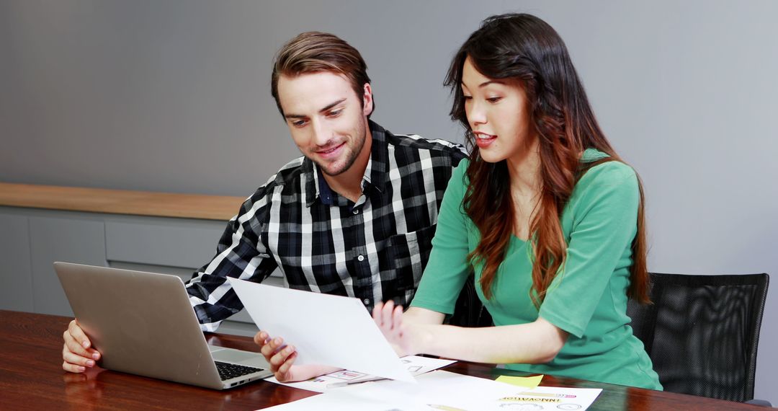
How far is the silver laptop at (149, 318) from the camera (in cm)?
146.7
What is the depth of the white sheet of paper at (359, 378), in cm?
144.8
